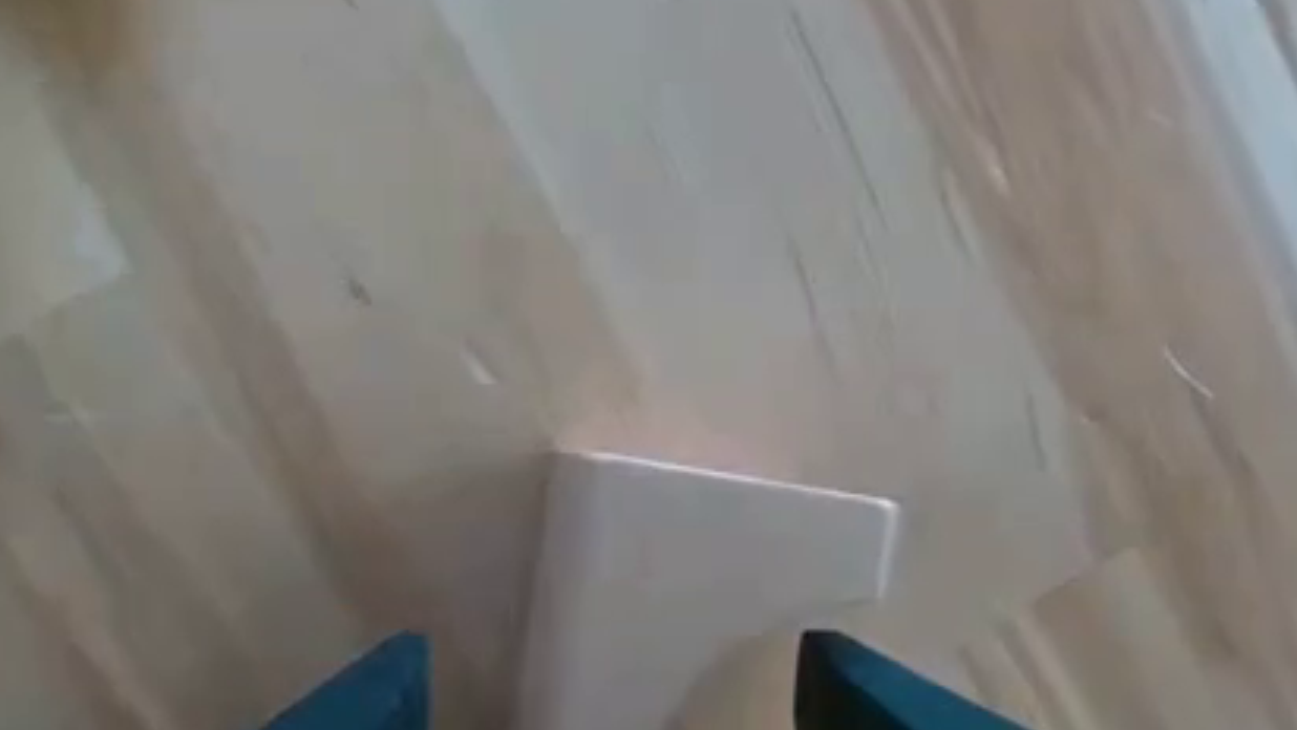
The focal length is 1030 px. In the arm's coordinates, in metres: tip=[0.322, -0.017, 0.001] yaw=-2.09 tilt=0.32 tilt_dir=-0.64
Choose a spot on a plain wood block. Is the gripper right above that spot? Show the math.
Plain wood block: pixel (716, 564)
Where the gripper would land: (617, 655)
Gap right in the image ≈ 0.011 m
Gap up in the image ≈ 0.011 m
Image right, in the arm's axes = (cos(yaw), sin(yaw)) = (cos(-2.09), sin(-2.09)) = (-0.496, -0.868)
Image up, in the arm's axes = (-sin(yaw), cos(yaw)) = (0.868, -0.496)
Move = gap right × image right + gap up × image up = 0.011 × (-0.496, -0.868) + 0.011 × (0.868, -0.496) = (0.004, -0.015) m
New position = tip + move = (0.322, -0.017) + (0.004, -0.015) = (0.326, -0.032) m
Distance to move = √(0.004² + (-0.015)²) = 0.016 m
Lined up (within 0.02 m)? 0.016 < 0.02, so yes
